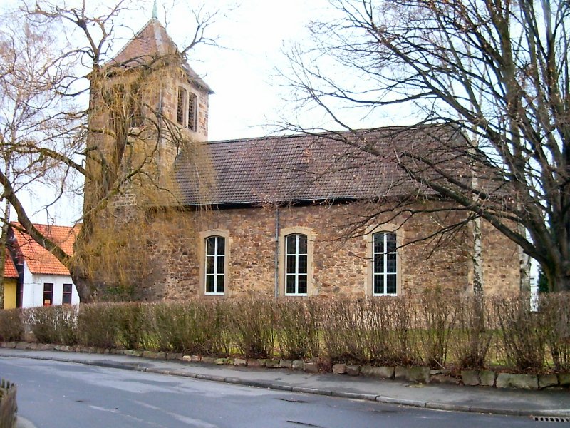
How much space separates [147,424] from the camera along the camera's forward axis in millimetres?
8570

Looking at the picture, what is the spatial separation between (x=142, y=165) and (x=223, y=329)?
8.19 m

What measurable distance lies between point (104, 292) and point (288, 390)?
54.2 feet

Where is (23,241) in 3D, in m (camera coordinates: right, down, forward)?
(-17.57, 1.84, 41.41)

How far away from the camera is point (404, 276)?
72.1 feet

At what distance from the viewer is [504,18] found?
45.8 feet

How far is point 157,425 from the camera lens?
8461 mm

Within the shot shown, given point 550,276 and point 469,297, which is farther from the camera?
point 550,276

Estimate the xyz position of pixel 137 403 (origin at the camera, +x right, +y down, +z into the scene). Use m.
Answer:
(-2.45, 3.15, 10.27)

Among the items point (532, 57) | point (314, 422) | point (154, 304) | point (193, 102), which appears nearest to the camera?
point (314, 422)

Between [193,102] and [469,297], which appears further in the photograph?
[193,102]

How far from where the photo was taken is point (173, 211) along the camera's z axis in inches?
922

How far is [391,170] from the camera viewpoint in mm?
13898

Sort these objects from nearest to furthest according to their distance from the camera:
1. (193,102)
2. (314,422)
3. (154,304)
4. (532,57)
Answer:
(314,422) → (532,57) → (154,304) → (193,102)

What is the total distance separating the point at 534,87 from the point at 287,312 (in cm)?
723

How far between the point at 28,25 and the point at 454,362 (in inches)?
667

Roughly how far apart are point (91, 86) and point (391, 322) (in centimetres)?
1372

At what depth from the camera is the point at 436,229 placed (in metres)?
21.9

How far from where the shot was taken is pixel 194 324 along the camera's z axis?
1593cm

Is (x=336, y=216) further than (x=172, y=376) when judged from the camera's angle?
Yes

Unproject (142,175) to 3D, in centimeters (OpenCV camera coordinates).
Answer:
(-514, -137, 2220)

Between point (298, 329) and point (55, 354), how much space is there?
897 centimetres

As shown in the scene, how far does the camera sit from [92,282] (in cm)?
2359
